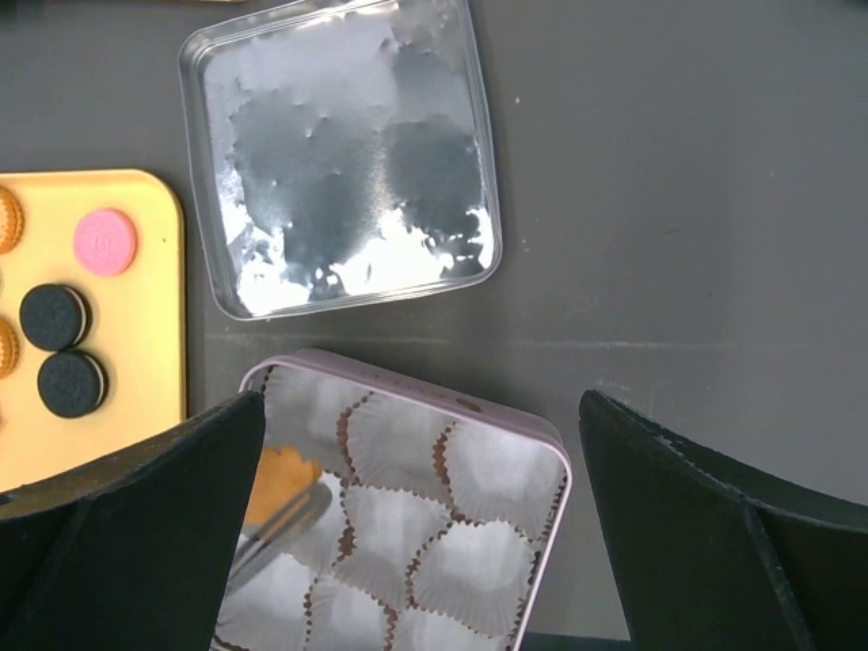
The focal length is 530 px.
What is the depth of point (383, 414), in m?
0.316
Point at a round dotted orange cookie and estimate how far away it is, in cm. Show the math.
Pixel: (10, 209)
Edges: (12, 194), (12, 248)
Size in the image = 248 − 194 = 54 px
Physical size ≈ 3.7 cm
Distance = focal length × physical size ÷ size in the image = 530 × 3.7 ÷ 54 = 36.3 cm
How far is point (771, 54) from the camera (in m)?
0.292
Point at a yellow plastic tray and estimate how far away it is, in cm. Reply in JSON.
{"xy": [137, 326], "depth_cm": 35.4}
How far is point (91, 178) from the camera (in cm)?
34.9
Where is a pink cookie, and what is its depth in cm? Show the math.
Pixel: (106, 240)
Edges: (105, 209), (105, 275)
Size in the image = 275 − 209 = 66 px
Physical size ≈ 4.4 cm
Distance = focal length × physical size ÷ size in the image = 530 × 4.4 ÷ 66 = 35.3 cm
